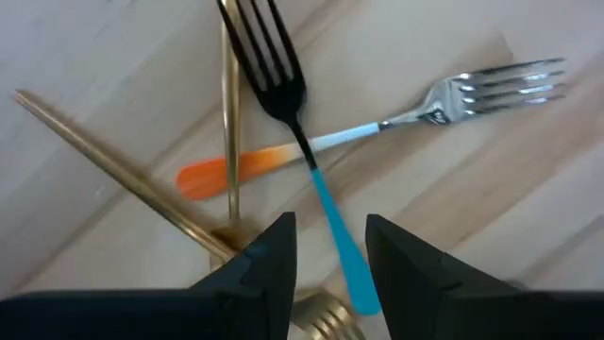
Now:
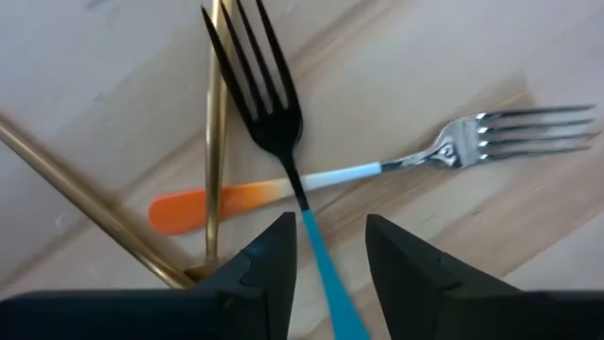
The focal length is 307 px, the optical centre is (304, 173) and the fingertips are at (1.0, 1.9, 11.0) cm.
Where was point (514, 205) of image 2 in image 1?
[499, 155]
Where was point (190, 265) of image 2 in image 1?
[217, 227]
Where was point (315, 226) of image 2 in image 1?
[323, 185]
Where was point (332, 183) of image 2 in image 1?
[337, 144]
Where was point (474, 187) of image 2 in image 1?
[462, 140]
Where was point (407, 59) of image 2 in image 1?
[396, 27]
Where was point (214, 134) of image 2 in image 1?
[230, 106]
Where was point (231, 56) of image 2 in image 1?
[240, 33]
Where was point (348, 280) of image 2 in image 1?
[356, 232]
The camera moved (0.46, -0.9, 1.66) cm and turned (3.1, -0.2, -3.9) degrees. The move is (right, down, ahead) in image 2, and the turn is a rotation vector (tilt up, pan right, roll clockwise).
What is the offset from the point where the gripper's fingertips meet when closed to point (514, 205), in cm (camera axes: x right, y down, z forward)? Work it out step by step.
Same point in image 1: (499, 155)
Lens distortion: small
With the camera's turn undone = (499, 155) rotated by (-3.1, 0.2, 3.9) degrees = (501, 185)
Disparity in y = 185 − 205 = -20 px
Pixels from centre = 185 − 173 = 12 px
Depth = (focal length × move down − pixels from centre × move ahead) / disparity = (307 × (-0.9) − 12 × 1.66) / (-20) = (-276.3 − 19.92) / (-20) = -296.22 / (-20) = 14.8 cm
Right of the camera ≈ 10.3 cm
Down from the camera ≈ 1.6 cm
Offset = (right, down, depth) − fingertips = (10.3, 1.6, 14.8) − (1.0, 1.9, 11.0) = (9.3, -0.3, 3.8) cm
Between the fingers? no
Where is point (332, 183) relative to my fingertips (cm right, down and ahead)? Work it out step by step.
Same point in image 1: (337, 144)
Lens distortion: small
With the camera's turn undone = (337, 144) rotated by (-3.1, 0.2, 3.9) degrees = (339, 163)
Disparity in y = 163 − 183 = -20 px
Pixels from centre = 163 − 173 = -10 px
Depth = (focal length × move down − pixels from centre × move ahead) / disparity = (307 × (-0.9) − (-10) × 1.66) / (-20) = (-276.3 − (-16.6)) / (-20) = -259.7 / (-20) = 13.0 cm
Right of the camera = (x − centre x) × depth / focal length = (332 − 304) × 13.0 / 307 = 1.2 cm
Down from the camera = (y − centre y) × depth / focal length = (183 − 173) × 13.0 / 307 = 0.4 cm
Offset = (right, down, depth) − fingertips = (1.2, 0.4, 13.0) − (1.0, 1.9, 11.0) = (0.2, -1.5, 2.0) cm
Between the fingers? no
